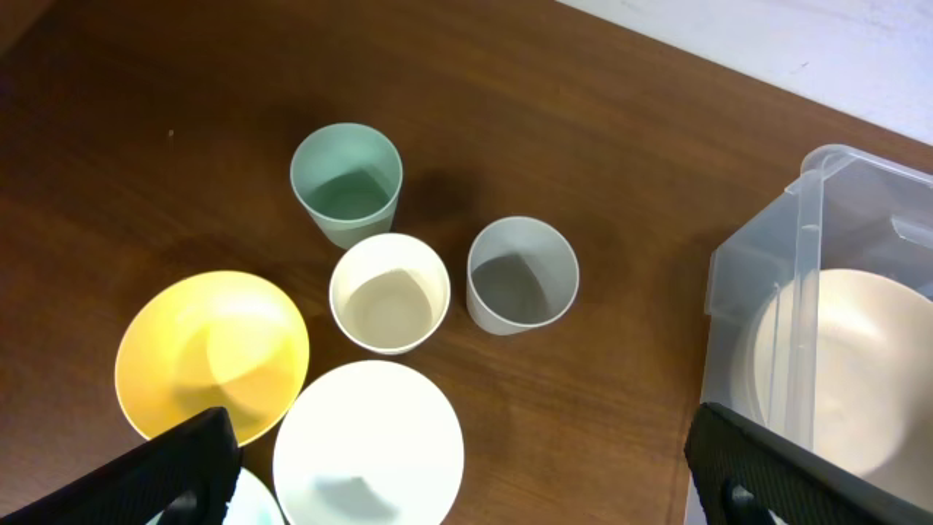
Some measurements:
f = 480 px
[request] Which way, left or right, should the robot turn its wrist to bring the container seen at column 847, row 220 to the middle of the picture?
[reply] right
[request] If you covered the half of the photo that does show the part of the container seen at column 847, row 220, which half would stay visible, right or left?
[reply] left
